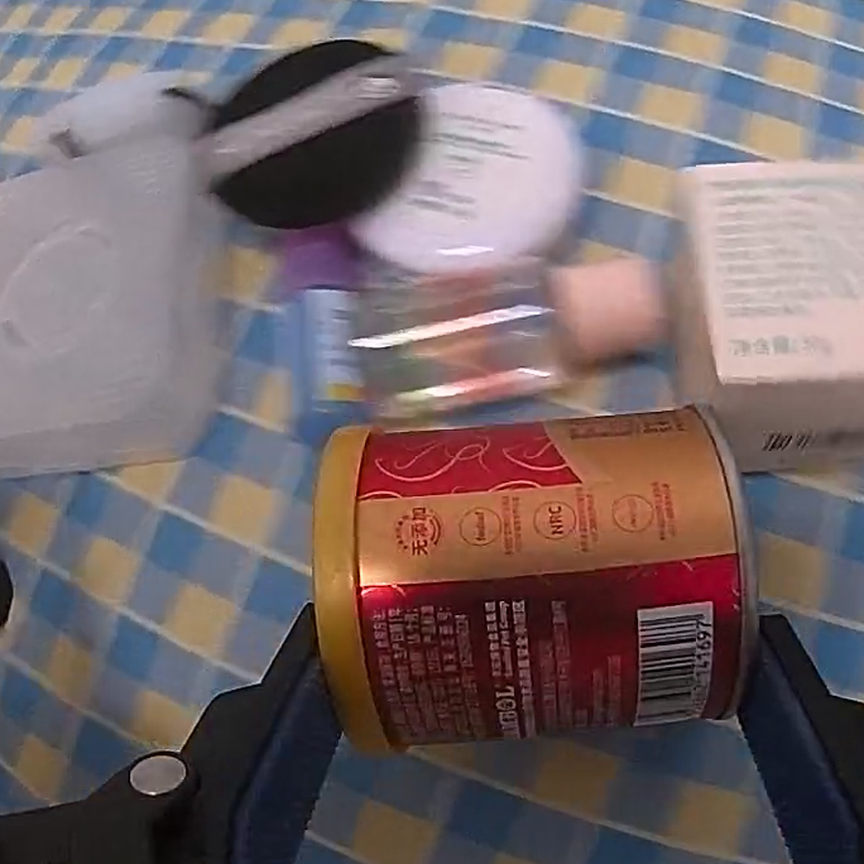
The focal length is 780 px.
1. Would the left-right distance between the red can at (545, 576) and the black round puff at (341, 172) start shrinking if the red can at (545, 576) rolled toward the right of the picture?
No.
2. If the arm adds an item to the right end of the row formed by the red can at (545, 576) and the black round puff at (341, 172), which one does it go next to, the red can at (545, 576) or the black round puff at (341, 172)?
The red can.
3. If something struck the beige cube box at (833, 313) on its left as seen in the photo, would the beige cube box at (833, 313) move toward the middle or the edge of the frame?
The edge.
